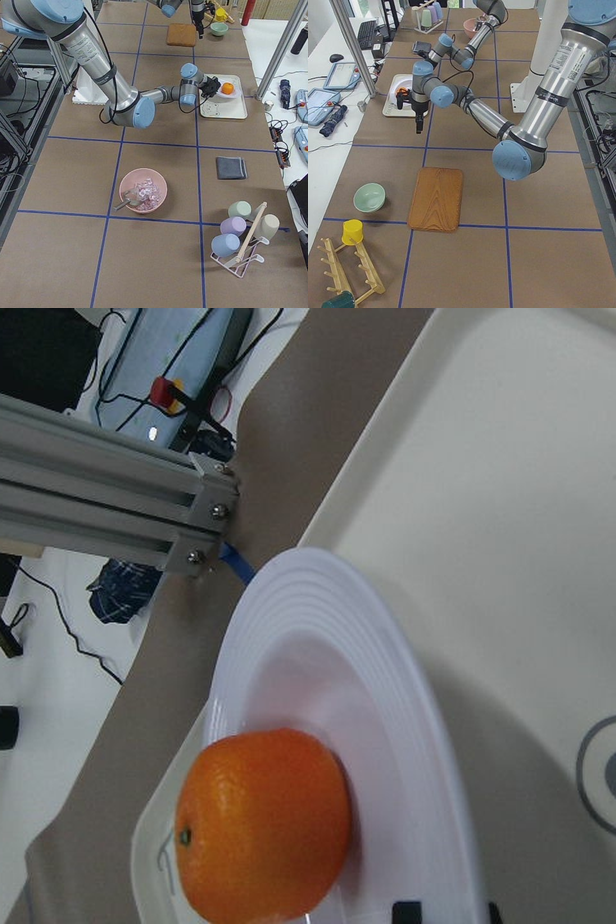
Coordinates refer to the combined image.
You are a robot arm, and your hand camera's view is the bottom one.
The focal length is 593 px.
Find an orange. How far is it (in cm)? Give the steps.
Location: (265, 822)
Opposite edges: (174, 836), (353, 818)
Span in pixels = √((353 - 174)² + (836 - 818)²) = 180 px
Actual span ≈ 6.0 cm
Depth = focal length · actual span / span in pixels = 593 · 6.0 / 180 = 19.8 cm
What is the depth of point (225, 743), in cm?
21.1
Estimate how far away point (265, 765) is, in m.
0.200
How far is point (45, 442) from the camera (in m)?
0.272
